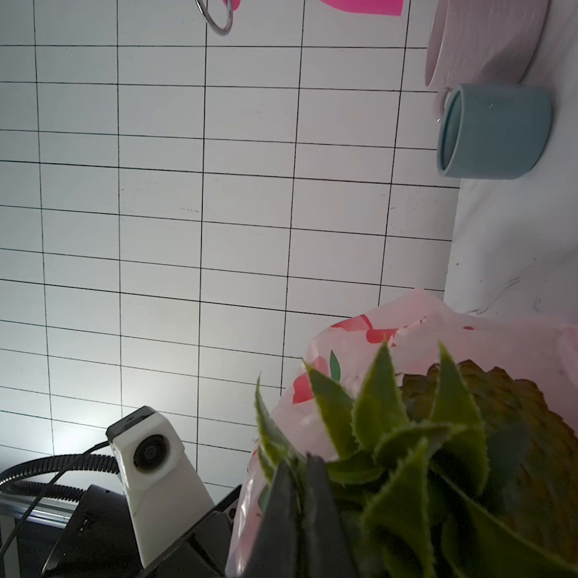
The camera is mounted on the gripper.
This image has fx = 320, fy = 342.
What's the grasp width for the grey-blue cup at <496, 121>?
3.8 in

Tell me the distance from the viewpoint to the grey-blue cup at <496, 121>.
10.6 in

